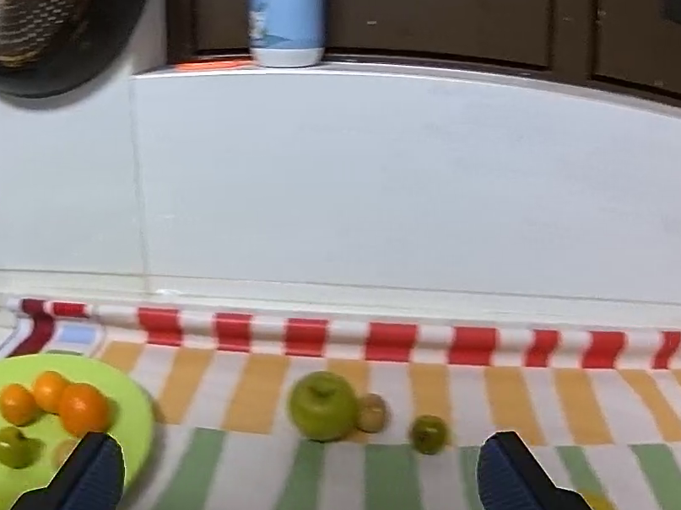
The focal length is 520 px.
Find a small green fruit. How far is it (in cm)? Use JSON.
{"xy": [426, 432], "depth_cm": 34.5}
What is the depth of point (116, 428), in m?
0.35
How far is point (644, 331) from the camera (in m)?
0.42
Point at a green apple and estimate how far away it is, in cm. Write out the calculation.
Position in the image: (323, 405)
Opposite edges: (322, 371), (322, 441)
Span in pixels = 441 − 371 = 70 px
Real span ≈ 4.9 cm
Depth = focal length × real span / span in pixels = 520 × 4.9 / 70 = 36.4 cm
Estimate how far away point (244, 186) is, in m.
0.43
